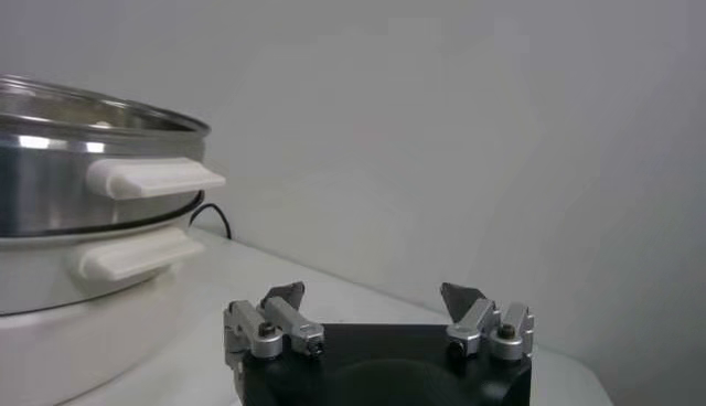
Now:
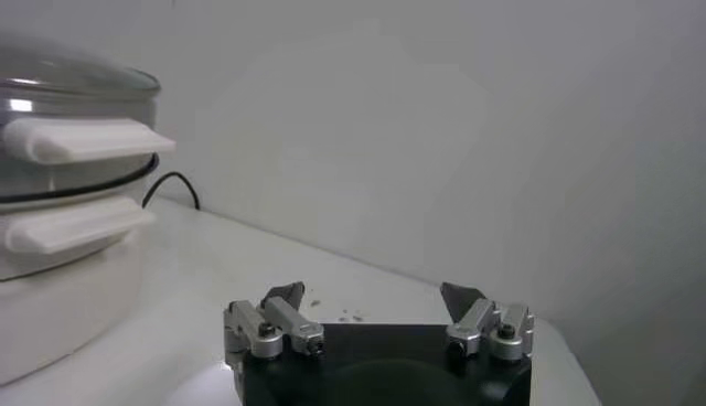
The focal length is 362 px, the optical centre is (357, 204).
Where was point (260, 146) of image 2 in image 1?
[291, 179]
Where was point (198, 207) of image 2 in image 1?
[229, 237]
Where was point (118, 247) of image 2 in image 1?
[165, 277]
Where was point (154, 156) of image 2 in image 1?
[201, 191]
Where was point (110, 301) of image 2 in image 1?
[154, 327]
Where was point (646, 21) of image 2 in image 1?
[669, 64]
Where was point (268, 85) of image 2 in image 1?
[300, 123]
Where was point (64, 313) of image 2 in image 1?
[116, 338]
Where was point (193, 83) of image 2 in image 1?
[230, 120]
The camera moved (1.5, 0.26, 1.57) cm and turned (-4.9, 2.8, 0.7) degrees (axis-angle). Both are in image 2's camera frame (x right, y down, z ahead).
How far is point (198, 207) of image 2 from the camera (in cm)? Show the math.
In image 1: (229, 237)
Lens distortion: small
Corrected for the turn = (229, 237) rotated by (4.9, -2.8, -0.7) degrees = (210, 208)
Parallax in x = 210 − 198 = 12 px
Pixels from centre = 210 − 357 = -147 px
Depth = (focal length × move right − pixels from centre × move ahead) / parallax = (362 × 1.5 − (-147) × 1.57) / 12 = (543 − (-230.79)) / 12 = 773.79 / 12 = 64.5 cm
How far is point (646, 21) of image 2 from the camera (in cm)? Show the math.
In image 1: (669, 64)
Lens distortion: small
Corrected for the turn = (669, 64) rotated by (4.9, -2.8, -0.7) degrees = (648, 30)
Parallax in y = 30 − 21 = 9 px, too small to triangulate
Estimated depth ≈ 42.0 cm
